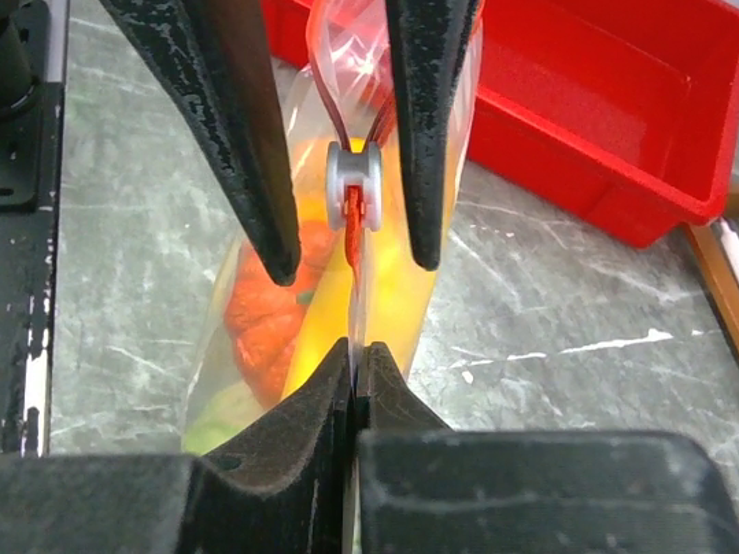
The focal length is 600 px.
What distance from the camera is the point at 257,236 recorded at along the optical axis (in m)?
0.112

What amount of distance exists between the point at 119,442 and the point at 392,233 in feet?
0.805

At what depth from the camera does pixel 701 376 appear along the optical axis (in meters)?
0.438

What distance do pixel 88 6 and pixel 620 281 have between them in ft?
1.604

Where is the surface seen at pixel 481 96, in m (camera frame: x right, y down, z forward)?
(0.080, -0.128, 0.421)

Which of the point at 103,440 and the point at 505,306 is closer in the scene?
the point at 103,440

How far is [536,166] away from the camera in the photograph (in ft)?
1.504

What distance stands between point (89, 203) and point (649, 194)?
15.26 inches

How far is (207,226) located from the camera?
1.360 ft

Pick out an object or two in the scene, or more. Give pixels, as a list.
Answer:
- stiffer zipper [351,235]

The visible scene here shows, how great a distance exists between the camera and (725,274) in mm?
461

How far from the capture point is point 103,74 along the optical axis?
0.462 metres

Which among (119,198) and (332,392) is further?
(119,198)

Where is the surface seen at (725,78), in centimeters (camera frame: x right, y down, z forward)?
(31.7, -17.6, 51.7)

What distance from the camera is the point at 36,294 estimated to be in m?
0.367

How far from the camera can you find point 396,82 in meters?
0.095

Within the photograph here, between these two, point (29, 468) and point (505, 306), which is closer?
point (29, 468)

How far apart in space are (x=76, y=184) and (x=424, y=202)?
37.3 centimetres
